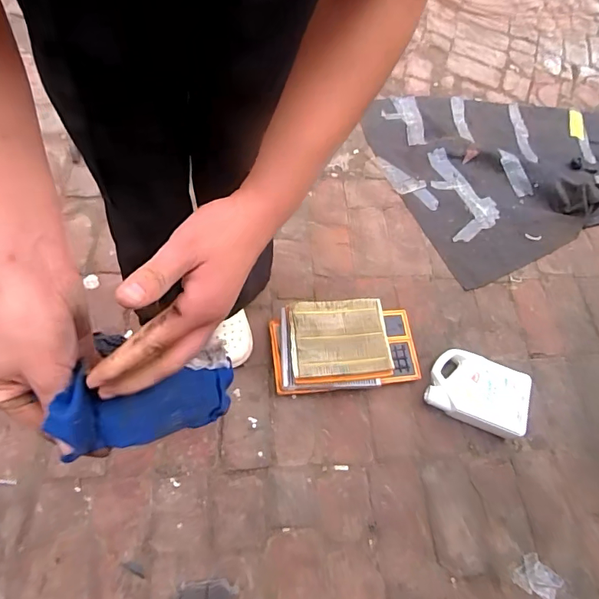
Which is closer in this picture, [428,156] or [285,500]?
[285,500]

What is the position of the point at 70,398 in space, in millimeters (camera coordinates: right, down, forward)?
(-151, 65, 296)

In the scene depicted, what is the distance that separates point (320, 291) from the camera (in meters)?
1.188

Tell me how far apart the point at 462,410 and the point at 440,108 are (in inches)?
43.73

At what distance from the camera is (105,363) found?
0.932 feet

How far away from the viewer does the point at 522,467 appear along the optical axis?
1.053 m

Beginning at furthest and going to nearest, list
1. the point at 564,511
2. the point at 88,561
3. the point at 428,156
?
1. the point at 428,156
2. the point at 564,511
3. the point at 88,561

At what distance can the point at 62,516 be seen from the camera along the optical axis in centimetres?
89.8

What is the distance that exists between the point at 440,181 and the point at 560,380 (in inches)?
26.90

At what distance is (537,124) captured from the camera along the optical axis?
5.298ft

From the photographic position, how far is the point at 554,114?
164.1cm

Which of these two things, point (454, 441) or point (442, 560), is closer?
point (442, 560)

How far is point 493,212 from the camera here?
1372 millimetres

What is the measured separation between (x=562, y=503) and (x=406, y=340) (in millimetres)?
500

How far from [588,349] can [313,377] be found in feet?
2.676

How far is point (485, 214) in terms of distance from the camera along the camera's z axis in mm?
1366

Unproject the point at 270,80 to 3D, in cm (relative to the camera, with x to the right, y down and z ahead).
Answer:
(-3.1, -23.1, 45.4)

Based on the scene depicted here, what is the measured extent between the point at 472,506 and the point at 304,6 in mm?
1027

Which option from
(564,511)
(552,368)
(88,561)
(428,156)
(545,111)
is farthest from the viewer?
(545,111)

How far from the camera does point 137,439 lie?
1.090 feet

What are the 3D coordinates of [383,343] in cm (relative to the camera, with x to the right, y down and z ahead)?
(20.0, 10.2, 104.3)

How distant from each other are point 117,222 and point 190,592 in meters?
0.698

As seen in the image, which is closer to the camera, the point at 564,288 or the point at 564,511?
the point at 564,511
